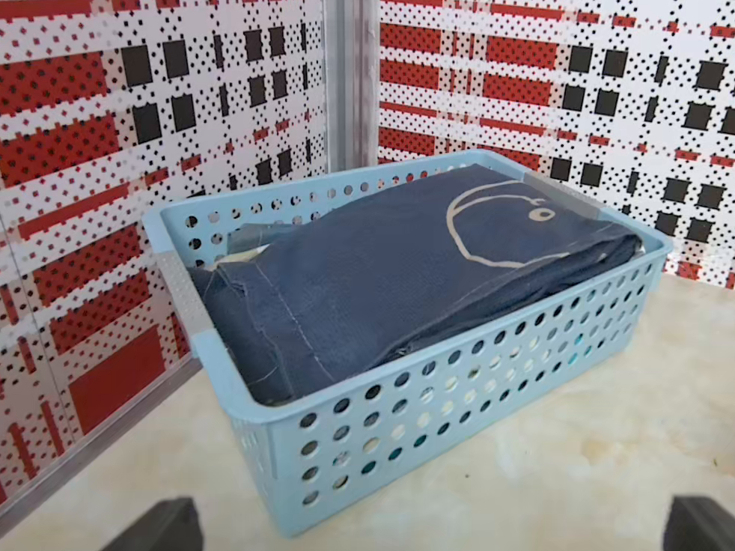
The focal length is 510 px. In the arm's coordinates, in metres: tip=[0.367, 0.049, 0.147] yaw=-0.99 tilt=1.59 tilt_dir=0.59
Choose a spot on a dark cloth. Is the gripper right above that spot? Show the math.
Dark cloth: pixel (459, 245)
Where the gripper would land: below the picture
Error right in the picture ≈ 0.022 m
Error up in the picture ≈ 0.223 m
Picture right, in the arm's axes = (cos(yaw), sin(yaw)) = (cos(-0.99), sin(-0.99)) = (0.549, -0.836)
Picture up, in the arm's axes = (-sin(yaw), cos(yaw)) = (0.836, 0.549)
Move = error right × picture right + error up × picture up = 0.022 × (0.549, -0.836) + 0.223 × (0.836, 0.549) = (0.199, 0.104) m
New position = tip + move = (0.367, 0.049) + (0.199, 0.104) = (0.566, 0.153) m
Distance to move = √(0.199² + 0.104²) = 0.225 m
Lined up (within 0.02 m)? 0.225 ≥ 0.02, so no
